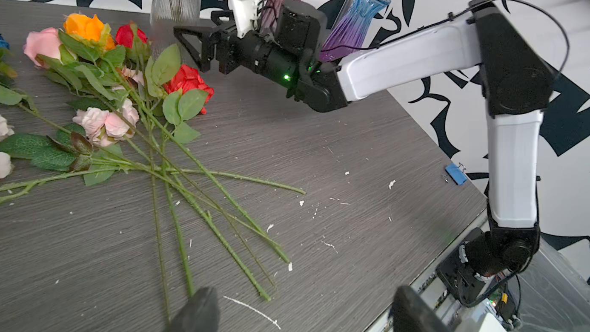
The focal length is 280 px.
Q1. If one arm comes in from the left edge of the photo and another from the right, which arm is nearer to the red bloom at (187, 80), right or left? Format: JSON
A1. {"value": "left"}

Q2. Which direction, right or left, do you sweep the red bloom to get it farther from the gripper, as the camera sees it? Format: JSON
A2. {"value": "left"}

